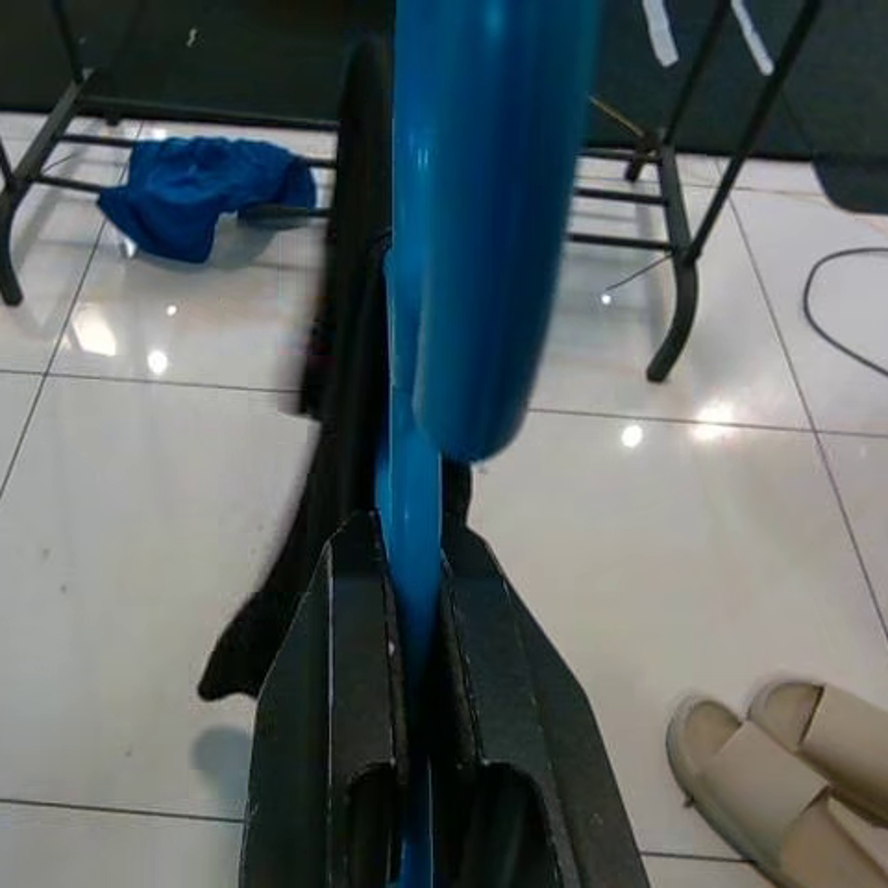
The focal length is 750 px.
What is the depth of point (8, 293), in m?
1.110
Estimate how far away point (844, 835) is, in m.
0.731
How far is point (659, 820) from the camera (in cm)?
75.4
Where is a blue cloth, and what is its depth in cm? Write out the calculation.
Location: (182, 180)
Endpoints: (207, 139), (207, 256)
Size in pixels = 256 - 139 = 117 px
Actual size ≈ 16.7 cm
Distance from the camera = focal length × actual size / size in pixels = 750 × 16.7 / 117 = 107.1 cm
